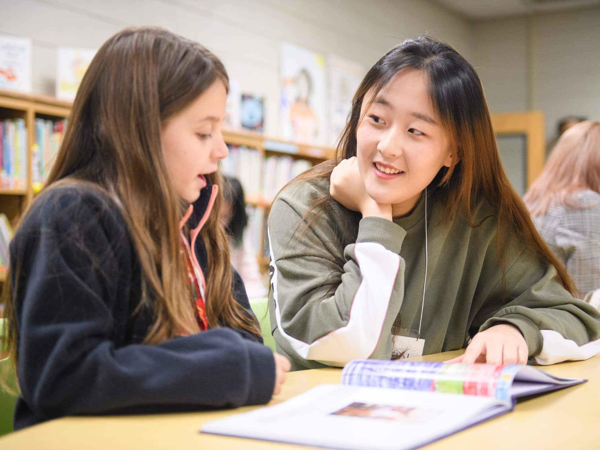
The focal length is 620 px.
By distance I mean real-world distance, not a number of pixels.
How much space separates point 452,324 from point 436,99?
0.53 m

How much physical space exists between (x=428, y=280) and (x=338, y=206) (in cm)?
26

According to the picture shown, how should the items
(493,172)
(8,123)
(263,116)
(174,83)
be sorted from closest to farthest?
(174,83)
(493,172)
(8,123)
(263,116)

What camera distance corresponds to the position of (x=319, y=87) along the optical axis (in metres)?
5.04

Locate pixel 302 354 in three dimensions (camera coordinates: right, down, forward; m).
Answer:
(0.00, 0.23, 1.11)

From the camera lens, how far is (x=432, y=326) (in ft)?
4.51

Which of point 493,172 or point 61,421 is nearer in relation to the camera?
point 61,421

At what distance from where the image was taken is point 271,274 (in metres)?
1.29

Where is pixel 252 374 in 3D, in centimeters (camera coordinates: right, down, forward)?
(-6, 19, 78)

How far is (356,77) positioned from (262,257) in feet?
7.60

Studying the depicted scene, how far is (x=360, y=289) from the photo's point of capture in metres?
1.11

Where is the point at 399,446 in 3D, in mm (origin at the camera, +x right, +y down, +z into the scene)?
(97, 214, 596)

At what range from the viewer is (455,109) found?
49.6 inches

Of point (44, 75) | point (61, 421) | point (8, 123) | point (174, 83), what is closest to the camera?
point (61, 421)

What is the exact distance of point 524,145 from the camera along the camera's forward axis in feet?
22.5

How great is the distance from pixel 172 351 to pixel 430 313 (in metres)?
0.77

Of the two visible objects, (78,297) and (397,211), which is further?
(397,211)

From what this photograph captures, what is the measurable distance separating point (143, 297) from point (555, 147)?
7.51 feet

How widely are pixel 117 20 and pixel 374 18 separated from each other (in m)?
2.93

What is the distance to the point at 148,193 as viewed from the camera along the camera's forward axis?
0.89 m

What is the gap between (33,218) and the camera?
2.58 ft

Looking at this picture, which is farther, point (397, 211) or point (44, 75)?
point (44, 75)

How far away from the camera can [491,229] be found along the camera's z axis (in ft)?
4.66
